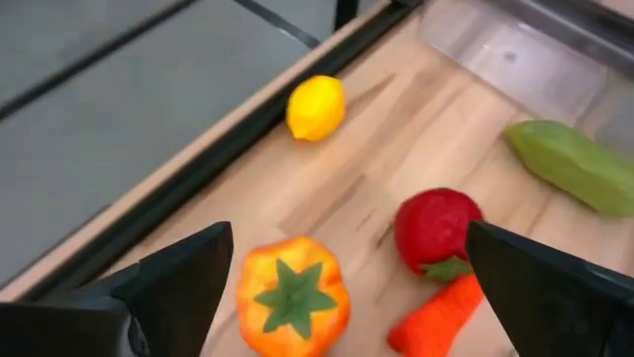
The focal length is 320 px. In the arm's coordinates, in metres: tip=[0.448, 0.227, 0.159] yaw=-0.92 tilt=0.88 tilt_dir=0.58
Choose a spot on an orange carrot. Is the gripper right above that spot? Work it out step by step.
Orange carrot: at (421, 337)
Where the gripper would land: (323, 295)
Offset right in the picture ≈ 0.066 m
Offset up in the picture ≈ -0.021 m
Picture right, in the arm's axes = (cos(yaw), sin(yaw)) = (cos(-0.92), sin(-0.92)) = (0.606, -0.796)
Picture up, in the arm's axes = (-sin(yaw), cos(yaw)) = (0.796, 0.606)
Move = offset right · picture right + offset up · picture up = 0.066 · (0.606, -0.796) + (-0.021) · (0.796, 0.606) = (0.023, -0.065) m
New position = tip + move = (0.448, 0.227) + (0.023, -0.065) = (0.471, 0.162) m
Distance to move = √(0.023² + (-0.065)²) = 0.069 m
Lined up (within 0.02 m)? 0.069 ≥ 0.02, so no
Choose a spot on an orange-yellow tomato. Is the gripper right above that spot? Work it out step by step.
Orange-yellow tomato: at (295, 288)
Where the gripper would land: (323, 295)
Offset right in the picture ≈ -0.017 m
Offset up in the picture ≈ 0.004 m
Picture right, in the arm's axes = (cos(yaw), sin(yaw)) = (cos(-0.92), sin(-0.92)) = (0.606, -0.796)
Picture up, in the arm's axes = (-sin(yaw), cos(yaw)) = (0.796, 0.606)
Move = offset right · picture right + offset up · picture up = -0.017 · (0.606, -0.796) + 0.004 · (0.796, 0.606) = (-0.007, 0.016) m
New position = tip + move = (0.448, 0.227) + (-0.007, 0.016) = (0.441, 0.243) m
Distance to move = √((-0.007)² + 0.016²) = 0.017 m
Lined up (within 0.02 m)? 0.017 < 0.02, so yes
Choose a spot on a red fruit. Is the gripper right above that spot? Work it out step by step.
Red fruit: at (437, 213)
Where the gripper would land: (323, 295)
Offset right in the picture ≈ 0.080 m
Offset up in the picture ≈ 0.055 m
Picture right, in the arm's axes = (cos(yaw), sin(yaw)) = (cos(-0.92), sin(-0.92)) = (0.606, -0.796)
Picture up, in the arm's axes = (-sin(yaw), cos(yaw)) = (0.796, 0.606)
Move = offset right · picture right + offset up · picture up = 0.080 · (0.606, -0.796) + 0.055 · (0.796, 0.606) = (0.092, -0.030) m
New position = tip + move = (0.448, 0.227) + (0.092, -0.030) = (0.540, 0.197) m
Distance to move = √(0.092² + (-0.030)²) = 0.097 m
Lined up (within 0.02 m)? 0.097 ≥ 0.02, so no
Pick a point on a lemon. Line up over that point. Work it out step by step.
Lemon: at (315, 109)
Where the gripper would land: (323, 295)
Offset right in the picture ≈ -0.006 m
Offset up in the picture ≈ 0.160 m
Picture right, in the arm's axes = (cos(yaw), sin(yaw)) = (cos(-0.92), sin(-0.92)) = (0.606, -0.796)
Picture up, in the arm's axes = (-sin(yaw), cos(yaw)) = (0.796, 0.606)
Move = offset right · picture right + offset up · picture up = -0.006 · (0.606, -0.796) + 0.160 · (0.796, 0.606) = (0.124, 0.102) m
New position = tip + move = (0.448, 0.227) + (0.124, 0.102) = (0.572, 0.329) m
Distance to move = √(0.124² + 0.102²) = 0.161 m
Lined up to begin with (within 0.02 m)? 0.161 ≥ 0.02, so no
